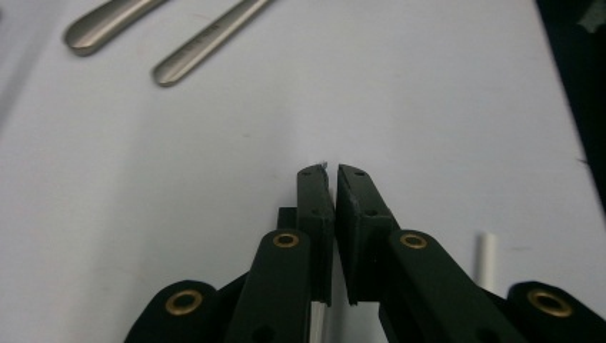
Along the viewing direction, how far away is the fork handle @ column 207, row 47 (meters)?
0.143
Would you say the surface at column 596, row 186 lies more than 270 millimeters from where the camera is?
No
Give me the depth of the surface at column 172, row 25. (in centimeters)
15.0
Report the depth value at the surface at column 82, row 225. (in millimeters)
115
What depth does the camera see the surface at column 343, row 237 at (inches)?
3.2
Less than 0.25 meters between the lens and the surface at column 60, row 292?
Yes
